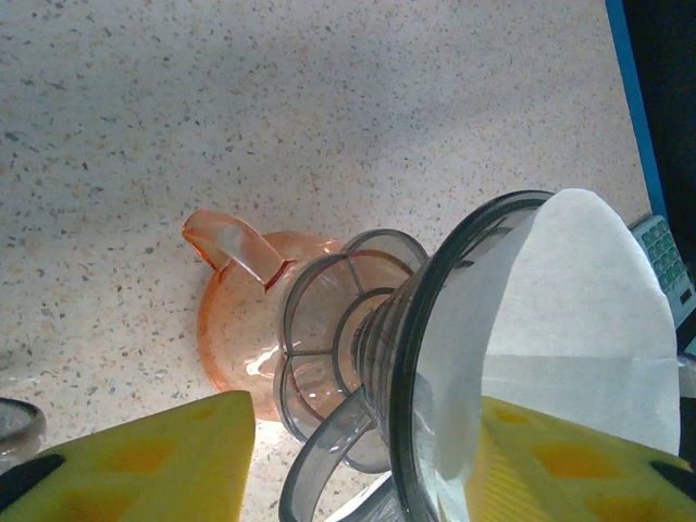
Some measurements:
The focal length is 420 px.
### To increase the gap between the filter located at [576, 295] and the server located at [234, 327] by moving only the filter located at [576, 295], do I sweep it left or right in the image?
Right.

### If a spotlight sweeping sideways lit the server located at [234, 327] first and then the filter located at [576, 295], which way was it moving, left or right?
Right.

